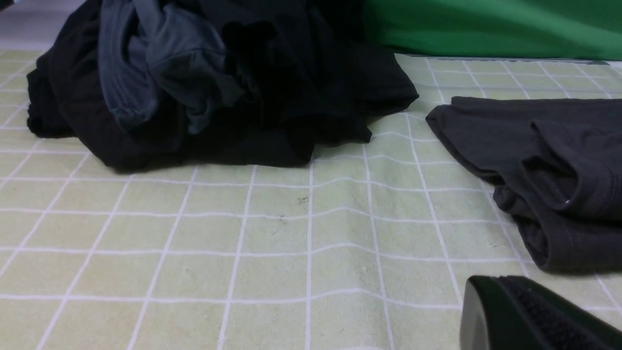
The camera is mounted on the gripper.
Q: Who is nearer to the camera, the point at (1, 57) or the point at (132, 73)?
A: The point at (132, 73)
Q: Between the point at (280, 343) and the point at (138, 160), which is further from where the shot was taken?
A: The point at (138, 160)
Q: How far away does the point at (359, 319) sit from the point where this was shot?
A: Approx. 275 mm
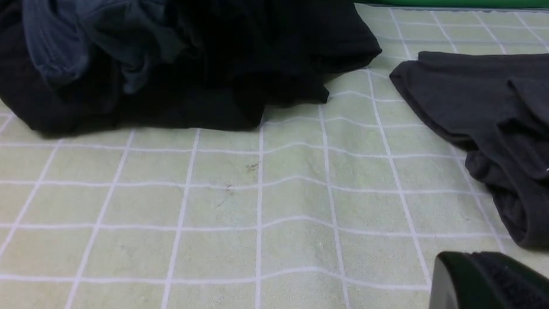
Q: How far away does the point at (237, 231) sit from the point where this was shot?
A: Approx. 322 mm
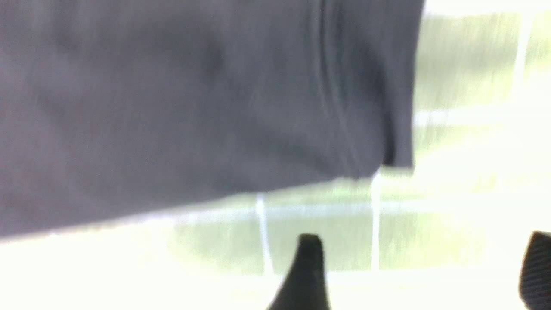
Q: How far away does the point at (433, 105) sit from the point where this was shot?
A: Approx. 143 mm
